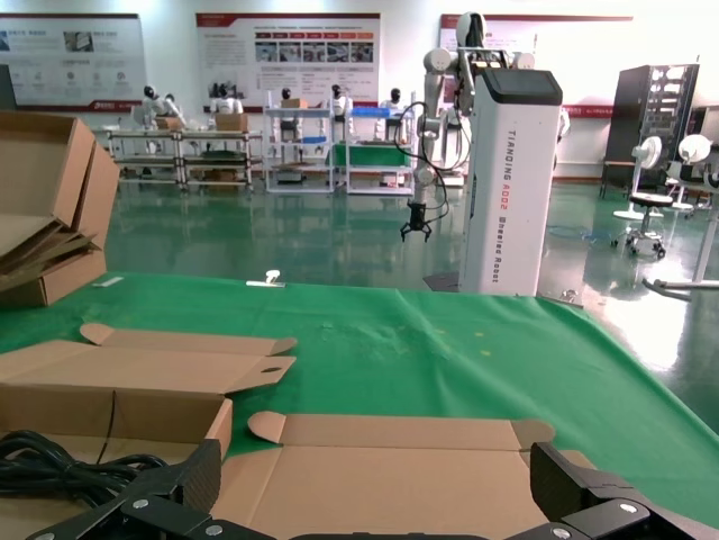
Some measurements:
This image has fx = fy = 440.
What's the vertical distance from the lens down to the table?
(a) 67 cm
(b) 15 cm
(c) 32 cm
(c)
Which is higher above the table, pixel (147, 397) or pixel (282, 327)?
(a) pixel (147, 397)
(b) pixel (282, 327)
(a)
